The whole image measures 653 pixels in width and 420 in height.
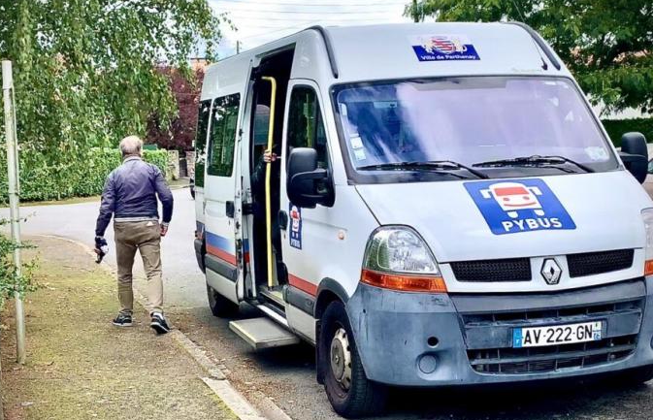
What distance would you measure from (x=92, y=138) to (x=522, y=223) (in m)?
6.38

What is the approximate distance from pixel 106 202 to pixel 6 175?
4.29 feet

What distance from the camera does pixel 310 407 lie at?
6.09 meters

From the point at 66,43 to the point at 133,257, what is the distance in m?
2.59

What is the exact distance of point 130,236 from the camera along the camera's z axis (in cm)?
864

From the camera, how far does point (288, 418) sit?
19.3 ft

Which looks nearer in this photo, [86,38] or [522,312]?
[522,312]

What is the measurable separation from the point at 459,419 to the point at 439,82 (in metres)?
2.24

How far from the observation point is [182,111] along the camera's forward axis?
5058cm

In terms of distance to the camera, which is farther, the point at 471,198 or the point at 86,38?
the point at 86,38

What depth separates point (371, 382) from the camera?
5.50 m

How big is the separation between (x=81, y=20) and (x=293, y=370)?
15.8 feet

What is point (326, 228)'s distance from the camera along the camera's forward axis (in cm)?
592

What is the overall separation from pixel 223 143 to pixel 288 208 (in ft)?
7.21

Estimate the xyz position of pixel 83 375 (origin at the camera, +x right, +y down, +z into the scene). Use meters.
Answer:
(-1.88, 1.28, 7.00)

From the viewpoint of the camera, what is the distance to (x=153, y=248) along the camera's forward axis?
8.73m

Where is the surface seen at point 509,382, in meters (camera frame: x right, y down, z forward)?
(1.05, 0.99, 5.18)

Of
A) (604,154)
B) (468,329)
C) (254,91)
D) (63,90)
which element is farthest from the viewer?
(63,90)

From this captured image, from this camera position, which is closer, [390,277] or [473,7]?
[390,277]

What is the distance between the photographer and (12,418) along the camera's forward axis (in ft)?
19.3

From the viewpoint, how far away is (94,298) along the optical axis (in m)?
10.9

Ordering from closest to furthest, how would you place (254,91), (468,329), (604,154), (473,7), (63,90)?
(468,329) → (604,154) → (254,91) → (63,90) → (473,7)

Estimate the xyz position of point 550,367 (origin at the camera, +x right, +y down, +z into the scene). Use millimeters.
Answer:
(1294, 908, 5233)
